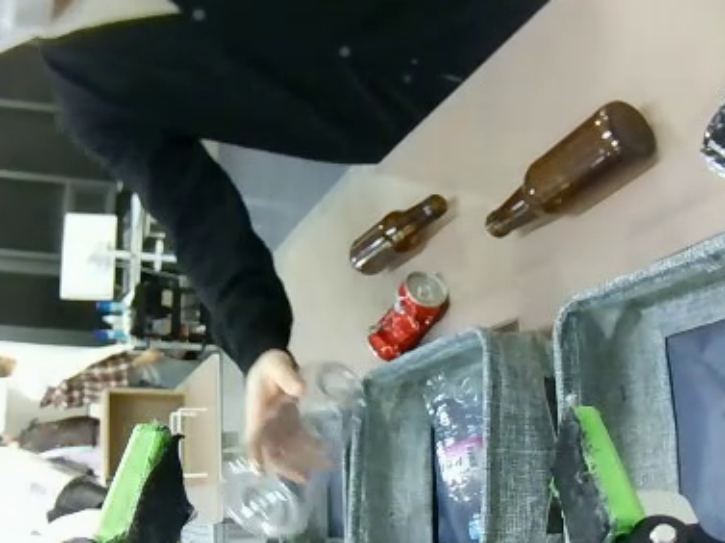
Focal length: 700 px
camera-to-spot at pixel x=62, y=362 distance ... 16.5 feet
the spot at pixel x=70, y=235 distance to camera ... 15.7 feet
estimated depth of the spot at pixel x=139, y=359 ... 14.3 feet
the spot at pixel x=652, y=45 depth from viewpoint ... 1.7 feet
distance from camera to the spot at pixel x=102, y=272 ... 15.6 feet
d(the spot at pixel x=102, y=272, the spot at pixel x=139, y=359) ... 2.6 feet
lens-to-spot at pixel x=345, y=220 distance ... 3.5 feet
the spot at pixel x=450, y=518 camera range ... 2.4 feet
